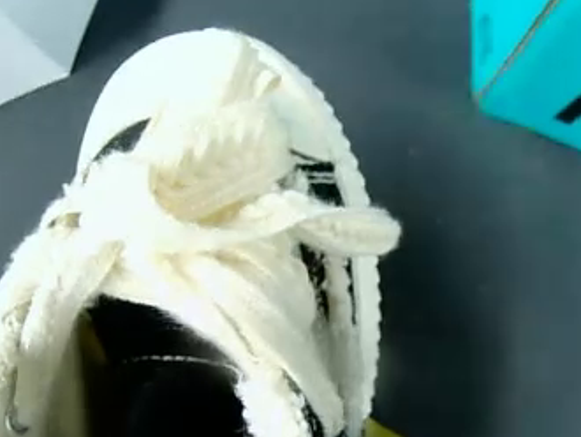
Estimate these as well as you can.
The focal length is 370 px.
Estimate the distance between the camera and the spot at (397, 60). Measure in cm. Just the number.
23.8
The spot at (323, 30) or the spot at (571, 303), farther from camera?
spot at (323, 30)
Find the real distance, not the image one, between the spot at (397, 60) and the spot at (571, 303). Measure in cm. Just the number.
20.4
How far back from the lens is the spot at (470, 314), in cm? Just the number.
19.7
